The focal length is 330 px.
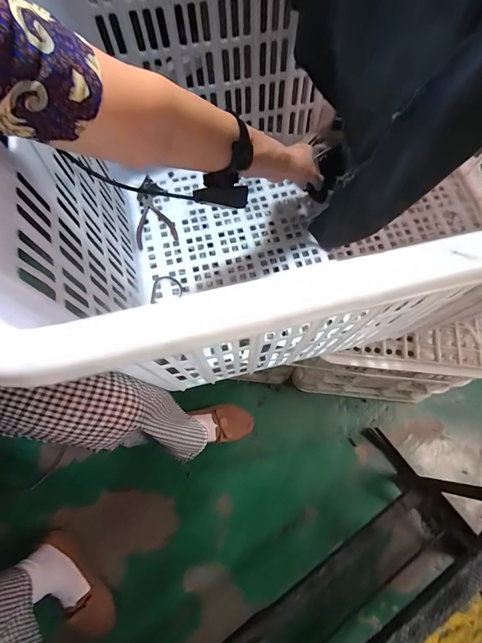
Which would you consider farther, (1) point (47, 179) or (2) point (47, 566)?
(2) point (47, 566)

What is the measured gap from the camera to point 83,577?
685 millimetres

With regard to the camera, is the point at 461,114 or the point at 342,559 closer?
the point at 461,114

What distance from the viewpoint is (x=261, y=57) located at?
58.2cm

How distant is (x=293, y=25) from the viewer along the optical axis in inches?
21.63

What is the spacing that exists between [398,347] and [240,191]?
38.4 cm

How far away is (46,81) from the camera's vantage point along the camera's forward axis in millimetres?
232

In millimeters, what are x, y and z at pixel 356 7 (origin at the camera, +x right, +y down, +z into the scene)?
(154, -412, 460)

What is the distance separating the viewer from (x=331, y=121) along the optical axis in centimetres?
64.7

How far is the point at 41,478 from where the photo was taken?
73.2 centimetres

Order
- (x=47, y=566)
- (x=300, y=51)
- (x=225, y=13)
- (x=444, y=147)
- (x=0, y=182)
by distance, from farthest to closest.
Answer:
1. (x=47, y=566)
2. (x=300, y=51)
3. (x=225, y=13)
4. (x=444, y=147)
5. (x=0, y=182)

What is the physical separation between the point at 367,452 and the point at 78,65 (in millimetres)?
845

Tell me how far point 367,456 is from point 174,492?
47.5 cm

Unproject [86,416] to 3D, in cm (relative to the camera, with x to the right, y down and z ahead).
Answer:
(-17.0, 10.6, 36.6)

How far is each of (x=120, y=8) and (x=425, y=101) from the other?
445 millimetres

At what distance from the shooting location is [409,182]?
408 mm

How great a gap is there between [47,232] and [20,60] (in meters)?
0.15

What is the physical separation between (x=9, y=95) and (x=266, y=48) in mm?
504

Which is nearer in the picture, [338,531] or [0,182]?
[0,182]

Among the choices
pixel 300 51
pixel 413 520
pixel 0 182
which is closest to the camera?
pixel 0 182

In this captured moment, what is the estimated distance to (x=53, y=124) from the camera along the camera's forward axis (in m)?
0.25

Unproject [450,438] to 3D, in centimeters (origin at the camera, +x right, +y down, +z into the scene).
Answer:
(52.1, 29.4, 79.8)

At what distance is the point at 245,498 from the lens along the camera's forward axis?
0.77m
